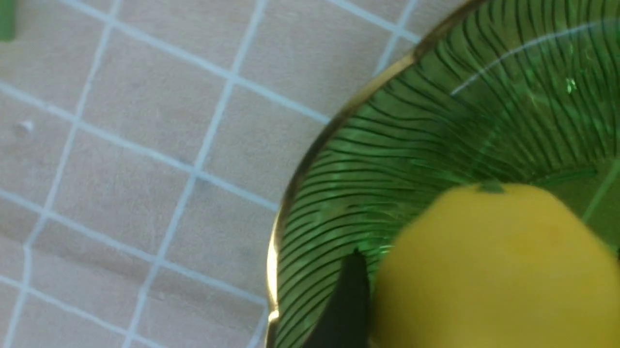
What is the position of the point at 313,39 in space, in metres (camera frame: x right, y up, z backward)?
(-0.002, 0.057, -0.174)

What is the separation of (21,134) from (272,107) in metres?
0.106

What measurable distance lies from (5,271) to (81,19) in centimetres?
11.6

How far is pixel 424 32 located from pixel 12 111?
0.561ft

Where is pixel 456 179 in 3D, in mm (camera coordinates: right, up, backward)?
(58, 1, -186)

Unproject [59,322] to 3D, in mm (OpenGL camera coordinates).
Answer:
(-119, -64, -201)

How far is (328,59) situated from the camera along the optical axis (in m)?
0.176

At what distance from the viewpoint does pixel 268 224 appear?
0.190 m

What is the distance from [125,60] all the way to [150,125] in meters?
0.027

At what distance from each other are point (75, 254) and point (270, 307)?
3.51 inches

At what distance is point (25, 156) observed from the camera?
186mm

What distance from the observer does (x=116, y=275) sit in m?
0.196

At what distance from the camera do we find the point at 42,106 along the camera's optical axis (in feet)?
0.596

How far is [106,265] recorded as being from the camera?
19.5 cm

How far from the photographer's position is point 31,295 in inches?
7.83

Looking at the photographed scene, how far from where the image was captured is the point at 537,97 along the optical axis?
0.175 metres

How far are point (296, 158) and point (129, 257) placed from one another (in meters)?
0.086

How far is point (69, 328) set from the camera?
202 mm
